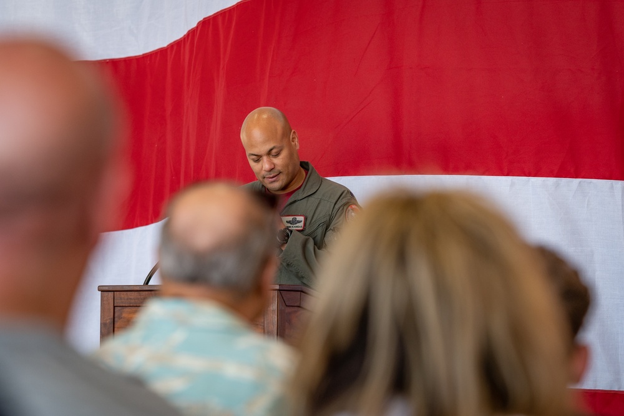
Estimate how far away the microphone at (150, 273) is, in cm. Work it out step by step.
Edges: (158, 262), (144, 285)
True span across the view ≈ 7.4 cm
Apparent span = √((158 − 144)² + (285 − 262)²) = 27 px
Focal length ≈ 1840 px
Distance from the camera = focal length × true span / apparent span = 1840 × 7.4 / 27 = 504.3 cm
